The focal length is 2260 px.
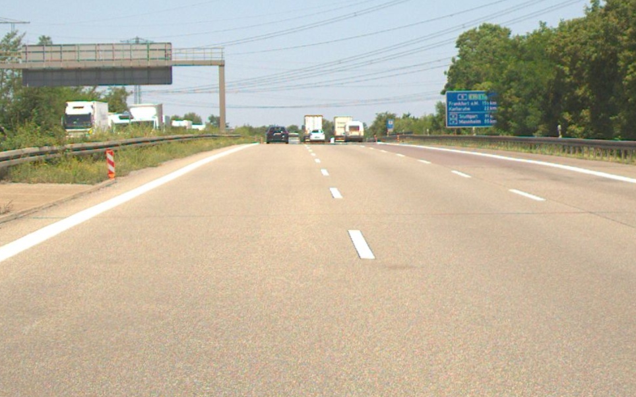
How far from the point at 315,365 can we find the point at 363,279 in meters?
6.94

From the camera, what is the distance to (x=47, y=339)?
15084 millimetres

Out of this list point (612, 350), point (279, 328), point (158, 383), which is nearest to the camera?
point (158, 383)

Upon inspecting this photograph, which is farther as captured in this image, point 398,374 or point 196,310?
point 196,310

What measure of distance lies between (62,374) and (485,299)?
6.05 meters

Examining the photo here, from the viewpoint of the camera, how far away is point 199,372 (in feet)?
43.3

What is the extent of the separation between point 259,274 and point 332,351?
6.49 m

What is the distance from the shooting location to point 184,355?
14063 mm

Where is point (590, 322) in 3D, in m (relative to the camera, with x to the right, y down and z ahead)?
(1.99, 0.90, 16.50)

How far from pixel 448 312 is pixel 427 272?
446 cm

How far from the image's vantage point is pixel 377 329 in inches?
625

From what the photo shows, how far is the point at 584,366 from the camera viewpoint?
45.3ft

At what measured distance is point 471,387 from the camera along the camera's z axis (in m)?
12.5

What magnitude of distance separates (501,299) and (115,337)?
171 inches

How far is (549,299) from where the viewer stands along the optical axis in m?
18.5

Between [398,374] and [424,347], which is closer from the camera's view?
[398,374]

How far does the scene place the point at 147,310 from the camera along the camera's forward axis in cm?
1720

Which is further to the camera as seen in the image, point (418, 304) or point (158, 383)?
point (418, 304)

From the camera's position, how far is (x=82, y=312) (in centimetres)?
1714

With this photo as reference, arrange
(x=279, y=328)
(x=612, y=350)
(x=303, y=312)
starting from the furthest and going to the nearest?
(x=303, y=312), (x=279, y=328), (x=612, y=350)

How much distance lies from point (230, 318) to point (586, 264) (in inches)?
277

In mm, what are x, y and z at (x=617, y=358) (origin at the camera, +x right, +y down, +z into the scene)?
(1883, 998, 14181)

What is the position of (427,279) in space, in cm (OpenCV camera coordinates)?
(99, 73, 2051)
